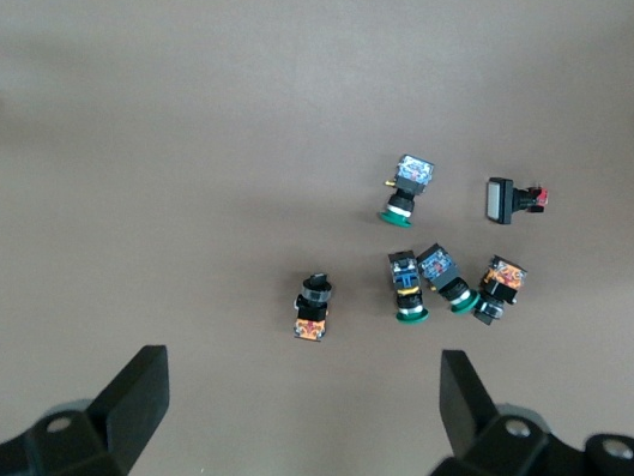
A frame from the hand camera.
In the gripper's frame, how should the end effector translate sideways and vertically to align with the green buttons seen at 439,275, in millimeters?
Right 127 mm, down 79 mm.
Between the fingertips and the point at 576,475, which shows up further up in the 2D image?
The fingertips.
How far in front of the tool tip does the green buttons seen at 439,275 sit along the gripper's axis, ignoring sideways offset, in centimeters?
35.5 cm.
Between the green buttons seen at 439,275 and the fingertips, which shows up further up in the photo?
The green buttons seen at 439,275.
